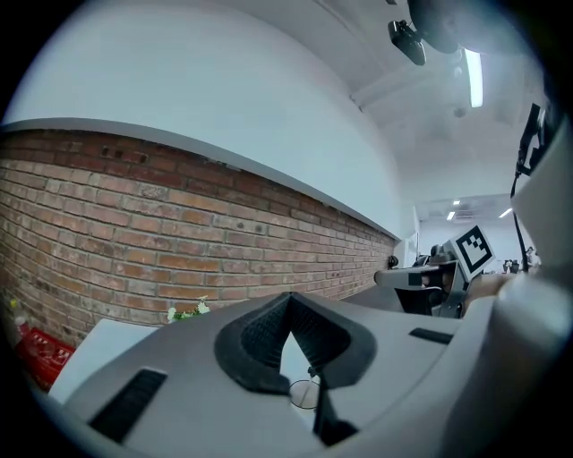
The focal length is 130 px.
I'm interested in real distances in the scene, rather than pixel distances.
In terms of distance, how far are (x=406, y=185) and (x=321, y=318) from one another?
308.9cm

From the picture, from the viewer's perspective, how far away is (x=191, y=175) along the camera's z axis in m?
0.433

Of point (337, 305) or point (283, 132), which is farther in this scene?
point (283, 132)

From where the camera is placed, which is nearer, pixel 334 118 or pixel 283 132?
pixel 283 132

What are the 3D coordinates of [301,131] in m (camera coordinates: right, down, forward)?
(0.074, -0.474, 0.575)

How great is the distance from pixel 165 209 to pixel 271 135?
1.612ft

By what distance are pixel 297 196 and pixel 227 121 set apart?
1.583ft

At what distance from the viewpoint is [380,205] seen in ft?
3.790

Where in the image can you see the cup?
(304,394)

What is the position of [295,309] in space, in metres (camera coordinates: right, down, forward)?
(0.008, 0.063, 0.095)

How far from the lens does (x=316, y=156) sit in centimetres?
62.8

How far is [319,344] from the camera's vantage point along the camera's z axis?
0.226 ft

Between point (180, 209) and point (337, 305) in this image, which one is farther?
point (180, 209)

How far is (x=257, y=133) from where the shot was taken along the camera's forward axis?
0.444 m

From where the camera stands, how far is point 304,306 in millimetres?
86

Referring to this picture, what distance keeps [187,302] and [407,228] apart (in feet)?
9.436

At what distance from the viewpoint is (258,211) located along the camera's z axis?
0.592m

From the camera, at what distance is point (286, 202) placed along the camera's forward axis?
68.2 centimetres
